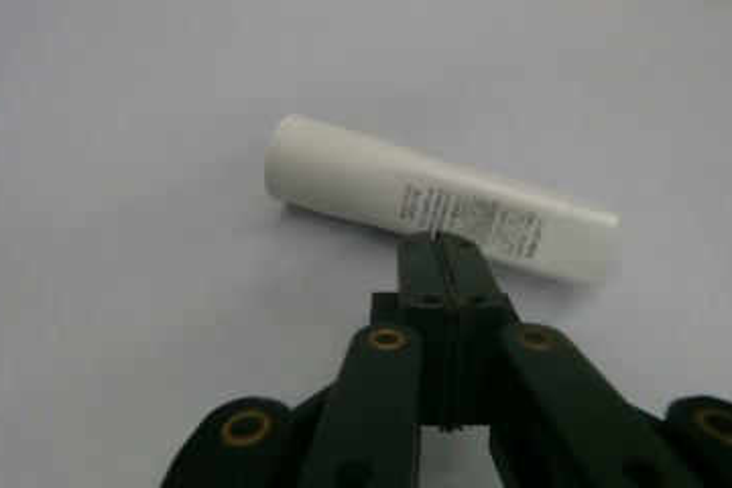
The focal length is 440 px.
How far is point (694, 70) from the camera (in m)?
0.163
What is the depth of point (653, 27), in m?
0.173
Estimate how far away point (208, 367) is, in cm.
11.3
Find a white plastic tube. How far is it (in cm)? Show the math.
Location: (342, 173)
Edges: (271, 152), (607, 251)
Size in the image = √((607 - 271)² + (251 - 152)²) = 350 px
Real size ≈ 9.4 cm
Distance from the camera = focal length × real size / size in the image = 440 × 9.4 / 350 = 11.8 cm
